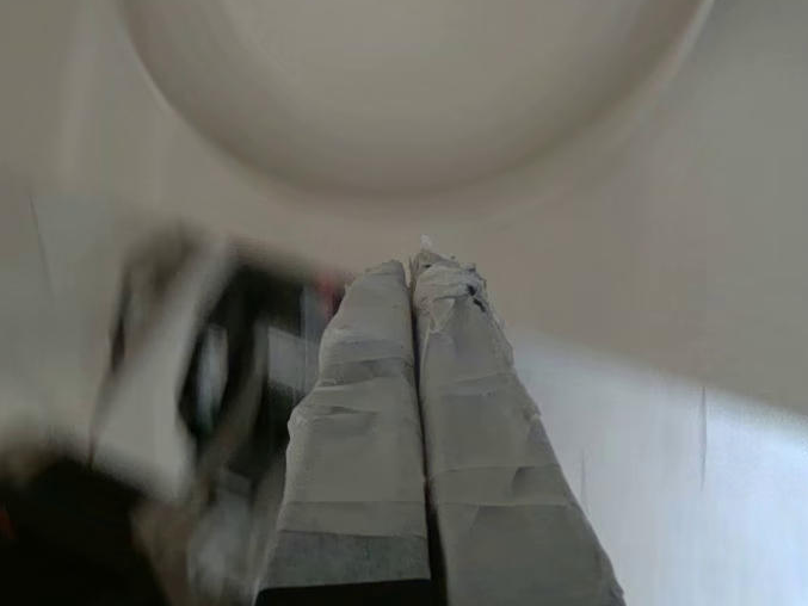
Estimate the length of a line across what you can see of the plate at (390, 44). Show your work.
True span ≈ 18.5 cm
Edges: (135, 44), (680, 44)
Span in the image = 680 - 135 = 545 px
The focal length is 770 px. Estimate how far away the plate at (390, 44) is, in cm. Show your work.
Distance from the camera = focal length × true span / span in the image = 770 × 18.5 / 545 = 26.1 cm
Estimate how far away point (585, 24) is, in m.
0.238
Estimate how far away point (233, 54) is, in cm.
27.1
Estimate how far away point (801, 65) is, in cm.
22.6
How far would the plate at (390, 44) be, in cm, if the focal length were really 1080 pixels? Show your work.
Distance from the camera = focal length × true span / span in the image = 1080 × 18.5 / 545 = 36.7 cm
